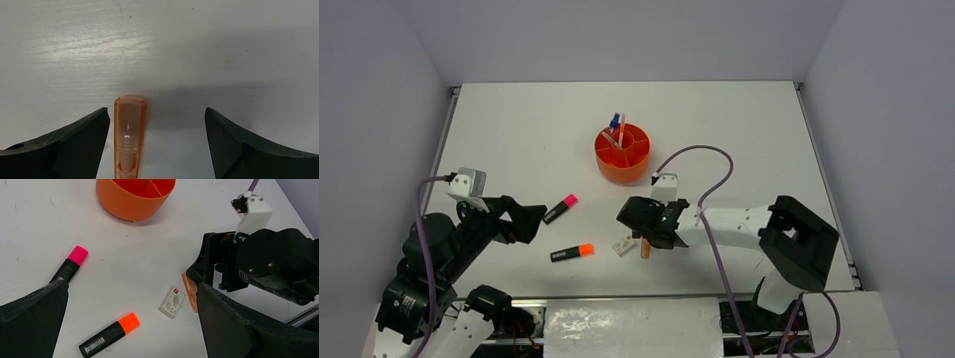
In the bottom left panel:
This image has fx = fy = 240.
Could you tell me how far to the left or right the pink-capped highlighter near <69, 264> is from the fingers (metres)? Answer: 0.115 left
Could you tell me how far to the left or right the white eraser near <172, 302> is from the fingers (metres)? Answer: 0.065 right
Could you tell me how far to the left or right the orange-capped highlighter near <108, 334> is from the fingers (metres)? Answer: 0.045 left
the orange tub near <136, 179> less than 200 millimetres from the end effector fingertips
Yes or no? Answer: no
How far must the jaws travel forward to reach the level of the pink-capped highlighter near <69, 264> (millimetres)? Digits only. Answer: 168
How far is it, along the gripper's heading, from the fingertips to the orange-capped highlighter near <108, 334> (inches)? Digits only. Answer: 2.6
